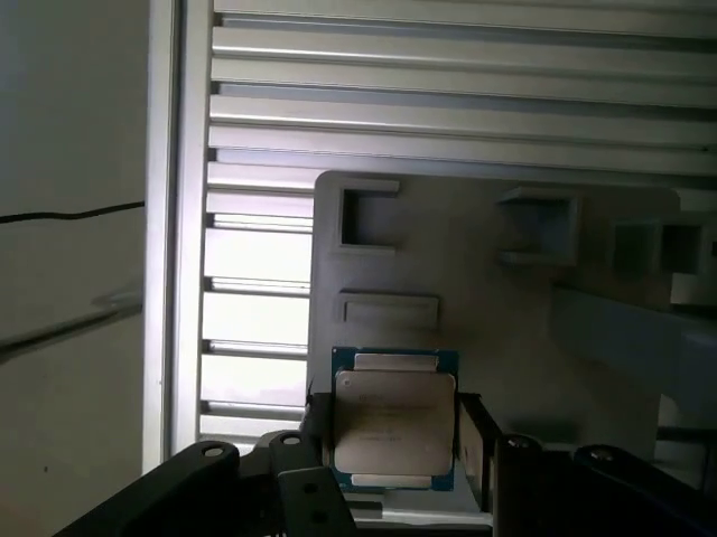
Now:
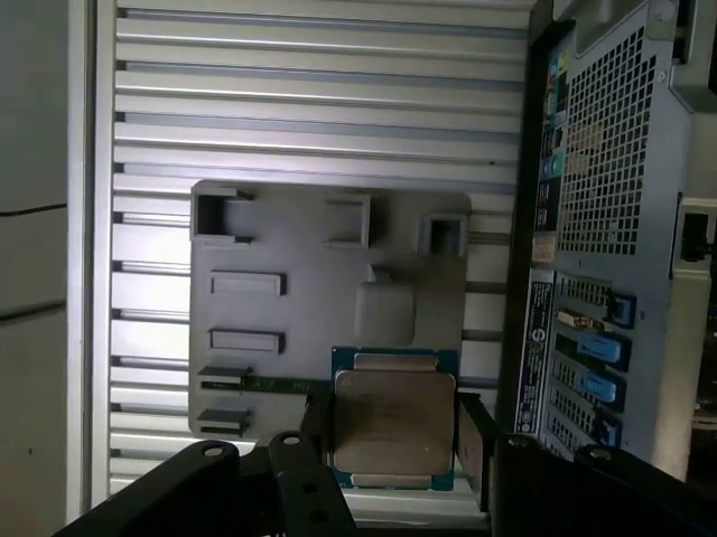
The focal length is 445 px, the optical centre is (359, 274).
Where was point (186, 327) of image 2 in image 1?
[302, 365]
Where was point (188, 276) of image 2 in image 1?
[306, 298]
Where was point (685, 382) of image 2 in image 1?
out of view
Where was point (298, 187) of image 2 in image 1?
[455, 181]
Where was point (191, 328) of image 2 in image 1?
[309, 368]
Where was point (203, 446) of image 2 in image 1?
on the gripper
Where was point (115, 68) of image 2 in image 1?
[212, 24]
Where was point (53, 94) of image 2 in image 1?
[68, 89]
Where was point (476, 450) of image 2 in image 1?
on the gripper
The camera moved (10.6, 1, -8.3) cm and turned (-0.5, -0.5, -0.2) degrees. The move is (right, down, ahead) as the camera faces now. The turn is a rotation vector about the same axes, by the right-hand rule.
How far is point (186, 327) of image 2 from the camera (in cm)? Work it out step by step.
In image 1: (302, 365)
Lens distortion: small
Corrected for the turn = (302, 365) rotated by (0.5, 0.5, 0.2) degrees = (306, 361)
Disparity in x = 306 - 186 = 120 px
Pixels from centre = 306 - 359 = -53 px
Depth = (focal length × move right - pixels from centre × move ahead) / disparity = (445 × 10.6 - (-53) × (-8.3)) / 120 = (4717 - 439.9) / 120 = 4277.1 / 120 = 35.6 cm
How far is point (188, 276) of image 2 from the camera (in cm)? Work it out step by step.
In image 1: (306, 298)
Lens distortion: small
Corrected for the turn = (306, 298) rotated by (0.5, 0.5, 0.2) degrees = (310, 294)
Disparity in x = 310 - 188 = 122 px
Pixels from centre = 310 - 359 = -49 px
Depth = (focal length × move right - pixels from centre × move ahead) / disparity = (445 × 10.6 - (-49) × (-8.3)) / 122 = (4717 - 406.7) / 122 = 4310.3 / 122 = 35.3 cm
